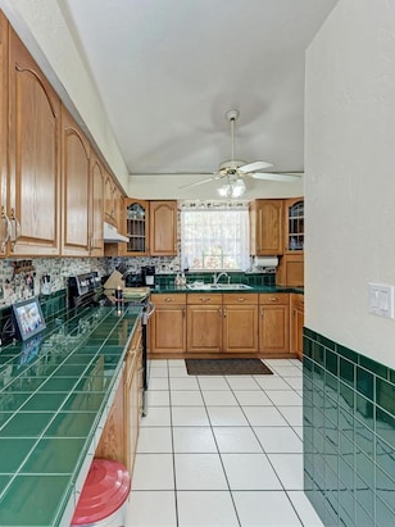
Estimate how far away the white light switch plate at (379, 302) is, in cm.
120.7
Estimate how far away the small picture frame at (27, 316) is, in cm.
181.5
